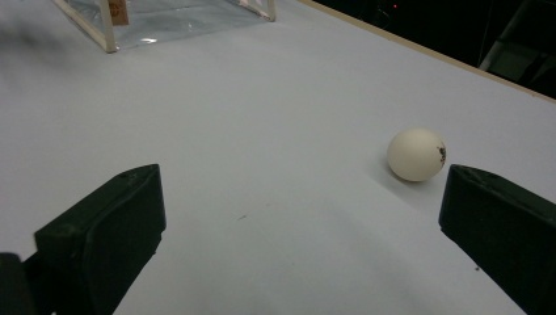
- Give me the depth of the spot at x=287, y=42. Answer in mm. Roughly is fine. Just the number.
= 387
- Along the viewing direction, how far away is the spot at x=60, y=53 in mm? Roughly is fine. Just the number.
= 302
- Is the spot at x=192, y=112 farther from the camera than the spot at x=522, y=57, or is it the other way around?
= spot at x=522, y=57
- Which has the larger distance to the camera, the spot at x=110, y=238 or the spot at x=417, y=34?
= spot at x=417, y=34
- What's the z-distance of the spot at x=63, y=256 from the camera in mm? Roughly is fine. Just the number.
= 53
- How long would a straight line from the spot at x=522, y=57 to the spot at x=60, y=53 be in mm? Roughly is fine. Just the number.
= 1657
